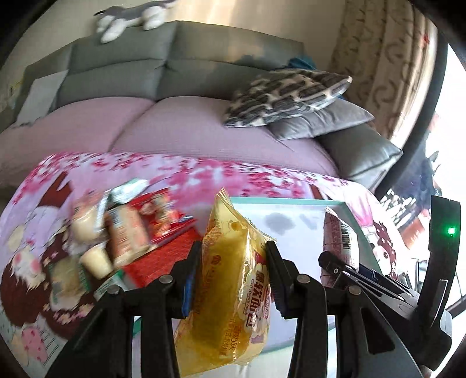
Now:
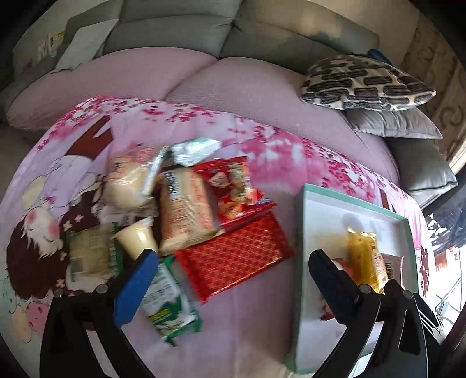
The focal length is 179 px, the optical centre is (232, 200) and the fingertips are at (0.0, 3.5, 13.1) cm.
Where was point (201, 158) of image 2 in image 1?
[134, 195]
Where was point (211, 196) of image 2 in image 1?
[145, 222]
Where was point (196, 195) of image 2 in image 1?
[132, 222]
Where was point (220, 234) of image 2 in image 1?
[153, 248]
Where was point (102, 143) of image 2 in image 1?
[64, 194]
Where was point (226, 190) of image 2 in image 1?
[153, 215]
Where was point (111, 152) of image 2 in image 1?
[72, 201]
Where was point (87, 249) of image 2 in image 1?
[62, 274]
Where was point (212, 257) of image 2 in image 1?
[150, 266]
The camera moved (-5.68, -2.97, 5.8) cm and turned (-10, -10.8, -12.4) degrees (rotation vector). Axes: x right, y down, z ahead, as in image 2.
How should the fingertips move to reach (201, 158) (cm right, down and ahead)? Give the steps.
Same point in image 1: (134, 195)
Lens distortion: too large to triangulate
Depth ≈ 20.5 cm
Right of the camera ≈ -3.6 cm
Down from the camera ≈ -5.0 cm
Offset = (right, down, depth) - fingertips = (-3.6, -5.0, 20.5) - (0.0, 3.5, 13.1) = (-3.6, -8.5, 7.4) cm
If I closed now, would that point be between the fingertips? no
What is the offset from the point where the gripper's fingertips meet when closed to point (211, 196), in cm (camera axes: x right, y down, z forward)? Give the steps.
Same point in image 1: (145, 222)
Lens distortion: too large to triangulate
Depth ≈ 19.9 cm
Right of the camera = (x - centre x) · depth / focal length = (211 - 232) · 19.9 / 179 = -2.3 cm
Down from the camera = (y - centre y) · depth / focal length = (196 - 200) · 19.9 / 179 = -0.4 cm
Offset = (right, down, depth) - fingertips = (-2.3, -0.4, 19.9) - (0.0, 3.5, 13.1) = (-2.3, -3.9, 6.8) cm
If I closed now, would that point be between the fingertips? no
